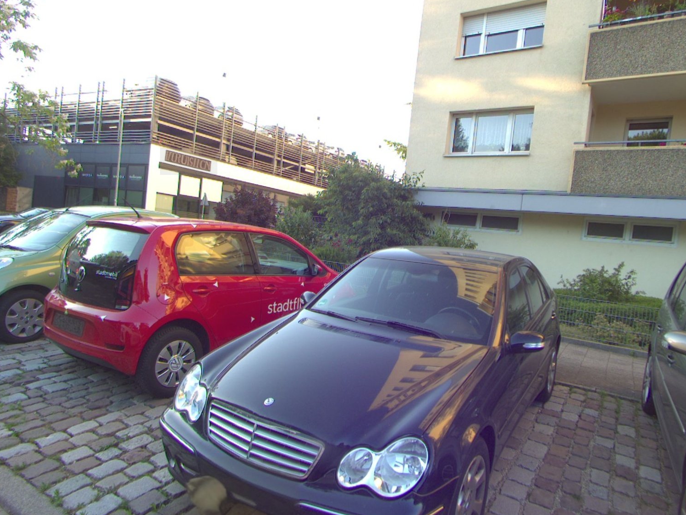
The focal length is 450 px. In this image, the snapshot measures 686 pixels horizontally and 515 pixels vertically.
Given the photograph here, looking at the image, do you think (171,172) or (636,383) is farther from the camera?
(171,172)

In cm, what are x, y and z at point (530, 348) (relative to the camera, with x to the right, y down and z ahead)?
(119, 55, 280)

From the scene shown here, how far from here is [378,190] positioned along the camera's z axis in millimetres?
13457

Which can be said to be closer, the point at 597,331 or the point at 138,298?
the point at 138,298

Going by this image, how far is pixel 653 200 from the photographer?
9.60 m

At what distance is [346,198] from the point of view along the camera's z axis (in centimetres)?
1337

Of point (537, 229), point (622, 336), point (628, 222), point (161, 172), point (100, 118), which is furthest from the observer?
point (100, 118)

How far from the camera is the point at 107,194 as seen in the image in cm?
3693

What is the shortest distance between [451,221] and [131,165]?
77.2 ft

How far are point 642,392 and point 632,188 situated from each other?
683cm

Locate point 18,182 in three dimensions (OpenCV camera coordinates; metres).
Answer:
(-21.74, -4.81, 31.54)

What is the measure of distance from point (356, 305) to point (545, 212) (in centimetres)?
883

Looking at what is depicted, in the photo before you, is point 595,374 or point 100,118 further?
point 100,118

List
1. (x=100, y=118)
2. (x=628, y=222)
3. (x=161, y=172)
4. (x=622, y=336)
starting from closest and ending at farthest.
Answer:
(x=622, y=336)
(x=628, y=222)
(x=161, y=172)
(x=100, y=118)

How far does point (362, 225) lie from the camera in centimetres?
1254

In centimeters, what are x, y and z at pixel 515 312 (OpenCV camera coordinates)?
(121, 37, 311)

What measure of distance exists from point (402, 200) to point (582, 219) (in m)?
4.76

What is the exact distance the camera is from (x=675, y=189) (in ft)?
31.6

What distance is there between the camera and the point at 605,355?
257 inches

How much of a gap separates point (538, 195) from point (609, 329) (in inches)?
175

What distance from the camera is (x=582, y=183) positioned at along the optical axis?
10746 millimetres

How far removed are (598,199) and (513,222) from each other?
2355 millimetres

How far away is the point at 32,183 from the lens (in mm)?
35669
